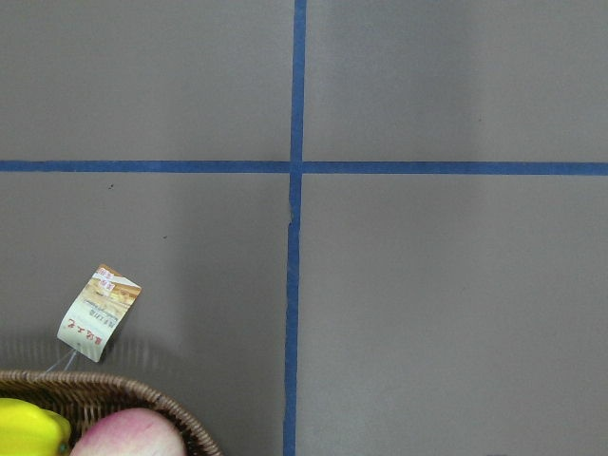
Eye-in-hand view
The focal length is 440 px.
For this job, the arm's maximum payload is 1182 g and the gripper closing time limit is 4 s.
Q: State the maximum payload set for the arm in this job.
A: The arm's maximum payload is 1182 g.
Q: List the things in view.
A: Grey surface, blue lines, woven basket, printed tag, pink round item, yellow item
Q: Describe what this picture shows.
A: A grey surface is divided by crossing blue lines, with a woven basket holding a pink item and a yellow item in the lower left corner and a printed tag beside it.
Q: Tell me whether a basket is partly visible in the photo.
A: Yes, it is.
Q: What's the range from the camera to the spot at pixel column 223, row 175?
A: 36.8 cm.
